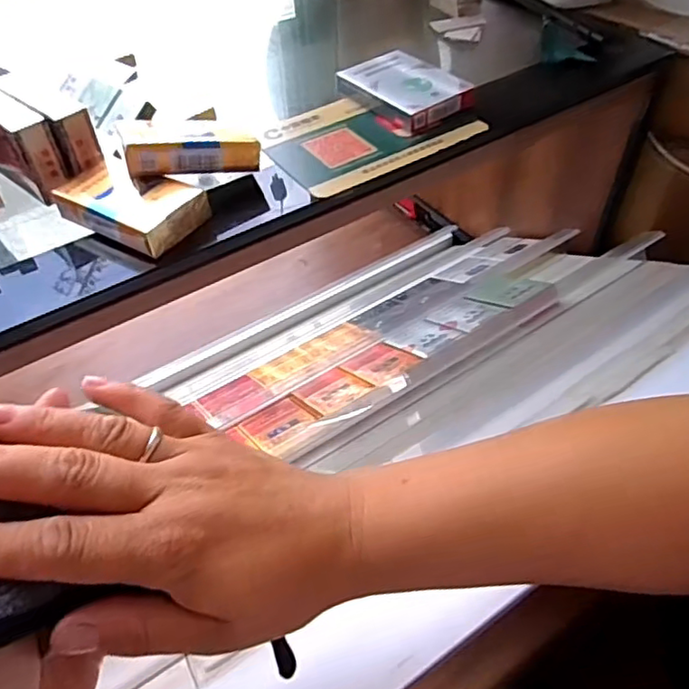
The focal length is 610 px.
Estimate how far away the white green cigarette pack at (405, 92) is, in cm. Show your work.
Endpoints: (336, 76), (472, 102)
True size ≈ 11.1 cm
Size in the image = sqrt((472 - 336)^2 + (102 - 76)^2) = 138 px
Depth = focal length * true size / size in the image = 610 * 11.1 / 138 = 49.1 cm
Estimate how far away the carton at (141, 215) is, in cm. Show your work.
Endpoints: (62, 185), (196, 229)
True size ≈ 8.9 cm
Size in the image = sqrt((196 - 62)^2 + (229 - 185)^2) = 141 px
Depth = focal length * true size / size in the image = 610 * 8.9 / 141 = 38.5 cm
